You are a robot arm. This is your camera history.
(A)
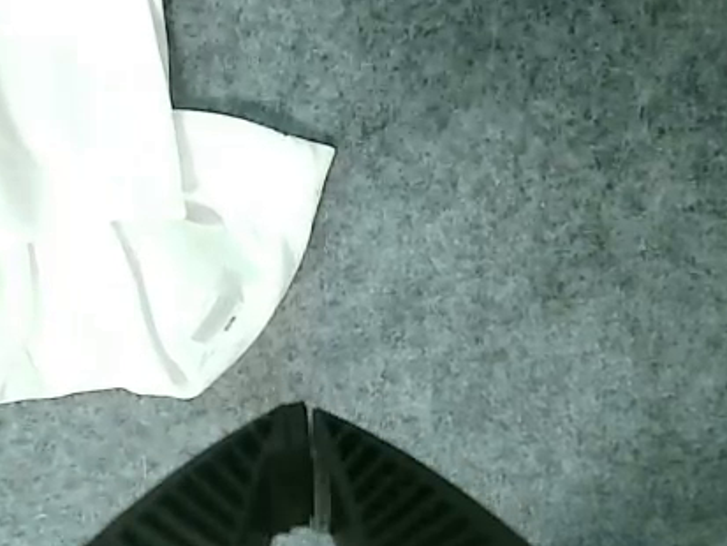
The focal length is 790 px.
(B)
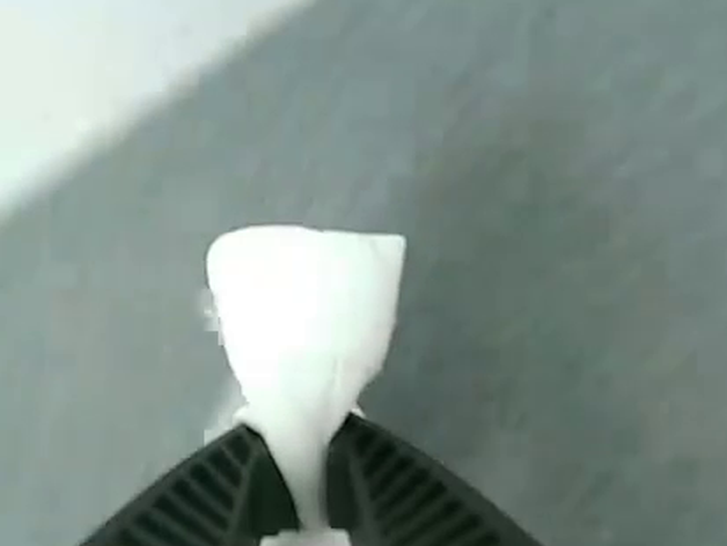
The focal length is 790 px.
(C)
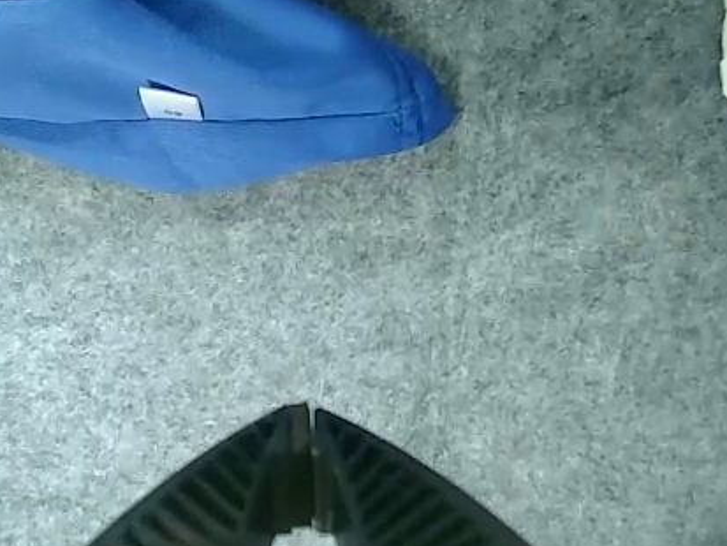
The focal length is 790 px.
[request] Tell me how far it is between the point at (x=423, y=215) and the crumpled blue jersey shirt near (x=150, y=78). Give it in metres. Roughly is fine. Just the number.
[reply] 0.08
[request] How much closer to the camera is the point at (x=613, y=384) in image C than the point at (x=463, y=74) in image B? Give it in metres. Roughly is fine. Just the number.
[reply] 0.18
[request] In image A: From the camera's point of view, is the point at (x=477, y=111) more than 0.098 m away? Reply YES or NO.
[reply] YES
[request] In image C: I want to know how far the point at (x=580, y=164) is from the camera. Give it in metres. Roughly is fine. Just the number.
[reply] 0.22
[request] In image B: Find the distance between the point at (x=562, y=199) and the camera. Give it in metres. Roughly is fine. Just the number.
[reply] 0.37
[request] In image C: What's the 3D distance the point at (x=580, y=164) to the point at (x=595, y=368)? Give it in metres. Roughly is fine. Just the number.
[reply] 0.06
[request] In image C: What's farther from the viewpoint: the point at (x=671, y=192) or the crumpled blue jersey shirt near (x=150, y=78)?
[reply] point at (x=671, y=192)
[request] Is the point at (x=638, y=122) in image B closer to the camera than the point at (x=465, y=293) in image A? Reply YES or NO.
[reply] NO
